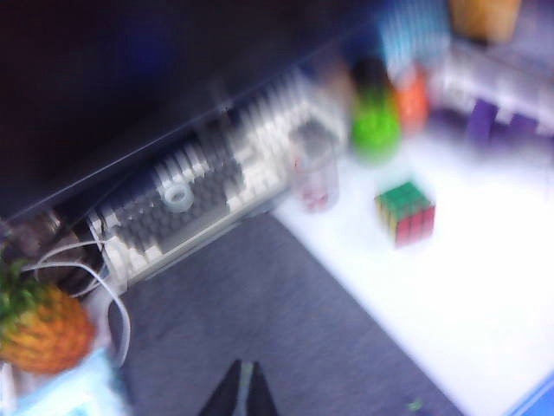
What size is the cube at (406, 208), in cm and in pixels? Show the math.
True size ≈ 7.6 cm
Edges: (396, 187), (420, 238)
Size in the image = √((420 - 396)² + (238 - 187)²) = 56 px
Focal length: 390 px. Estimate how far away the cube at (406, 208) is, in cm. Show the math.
Depth = focal length × true size / size in the image = 390 × 7.6 / 56 = 52.9 cm
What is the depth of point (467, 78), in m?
0.62
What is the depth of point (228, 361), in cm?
45.4
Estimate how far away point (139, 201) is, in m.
0.63
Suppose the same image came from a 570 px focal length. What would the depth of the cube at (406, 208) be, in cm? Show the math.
Depth = focal length × true size / size in the image = 570 × 7.6 / 56 = 77.4 cm
